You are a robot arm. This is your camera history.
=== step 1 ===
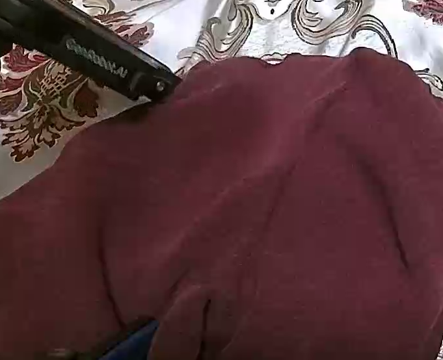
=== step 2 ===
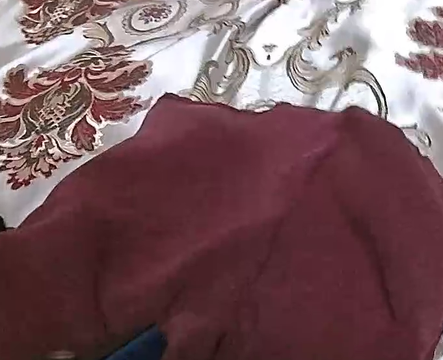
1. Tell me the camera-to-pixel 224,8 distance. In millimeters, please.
520 millimeters.
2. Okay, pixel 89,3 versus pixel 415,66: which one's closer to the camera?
Pixel 415,66.
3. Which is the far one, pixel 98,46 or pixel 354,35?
Pixel 98,46.
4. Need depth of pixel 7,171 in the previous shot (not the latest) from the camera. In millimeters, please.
338 millimeters.
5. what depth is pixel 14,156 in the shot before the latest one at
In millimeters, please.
351 millimeters.
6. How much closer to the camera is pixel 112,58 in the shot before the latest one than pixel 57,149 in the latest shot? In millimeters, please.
171 millimeters.
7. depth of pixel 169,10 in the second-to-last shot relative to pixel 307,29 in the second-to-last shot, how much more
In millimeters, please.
57 millimeters.
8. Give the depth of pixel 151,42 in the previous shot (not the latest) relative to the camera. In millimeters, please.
380 millimeters.
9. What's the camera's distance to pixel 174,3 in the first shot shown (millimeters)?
430 millimeters.
